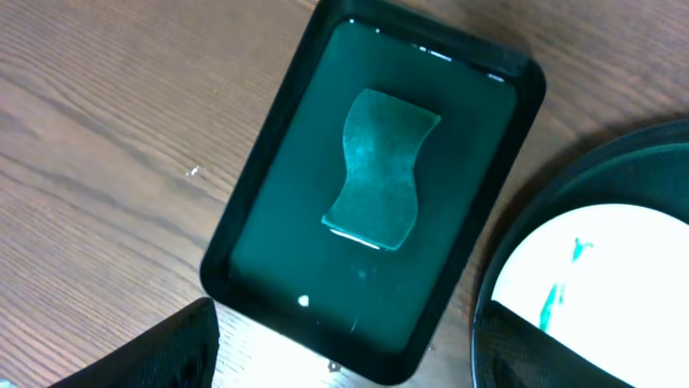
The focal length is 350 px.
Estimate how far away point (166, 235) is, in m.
0.322
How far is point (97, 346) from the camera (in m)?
0.326
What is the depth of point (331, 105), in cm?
30.8
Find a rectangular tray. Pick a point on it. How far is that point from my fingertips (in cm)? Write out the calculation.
Where the fingertips would meet: at (343, 319), depth ≈ 9.5 cm
Rectangular tray: at (258, 184), depth ≈ 30.5 cm
Ahead = object depth - fingertip depth = 30.5 - 9.5 = 21.0 cm
Right of the fingertips ≈ -7.5 cm
Down from the fingertips ≈ -4.3 cm
Distance = sqrt(ahead^2 + right^2 + down^2) = sqrt(21.0^2 + (-7.5)^2 + (-4.3)^2) = 22.7 cm
